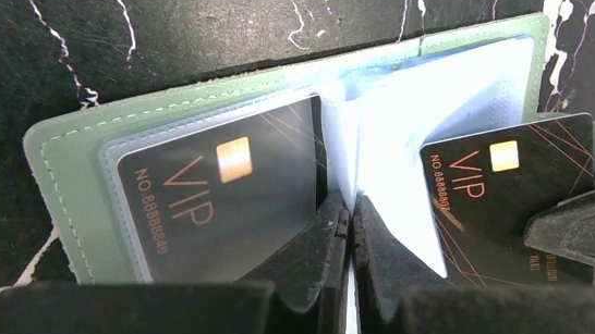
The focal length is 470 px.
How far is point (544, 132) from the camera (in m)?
0.146
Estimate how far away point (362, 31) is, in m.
0.130
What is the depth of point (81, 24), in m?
0.094
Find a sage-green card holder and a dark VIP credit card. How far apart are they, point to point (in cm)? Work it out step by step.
Sage-green card holder: pixel (186, 173), depth ~ 11.6 cm
Dark VIP credit card: pixel (225, 185), depth ~ 12.3 cm
Difference across the image ~ 0.8 cm
Depth difference = 12.3 - 11.6 = 0.7 cm
Straight-line distance = sqrt(difference across the image**2 + depth difference**2) = sqrt(0.8**2 + 0.7**2) = 1.1 cm
